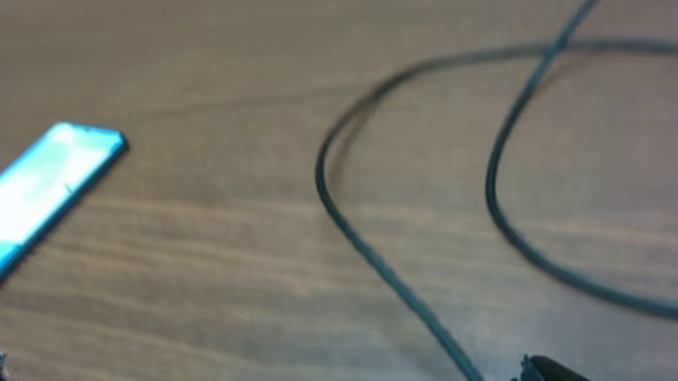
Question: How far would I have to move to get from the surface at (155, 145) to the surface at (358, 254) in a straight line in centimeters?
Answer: 17.3

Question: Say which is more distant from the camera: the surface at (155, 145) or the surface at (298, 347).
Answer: surface at (155, 145)

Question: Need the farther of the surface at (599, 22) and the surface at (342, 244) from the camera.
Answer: surface at (599, 22)

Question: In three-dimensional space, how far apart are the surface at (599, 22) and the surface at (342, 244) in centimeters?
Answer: 24.0

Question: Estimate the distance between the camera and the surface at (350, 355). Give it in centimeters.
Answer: 21.3

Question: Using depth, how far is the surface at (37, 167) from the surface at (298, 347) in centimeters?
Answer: 23.4

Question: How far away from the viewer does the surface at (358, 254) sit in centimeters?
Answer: 25.0

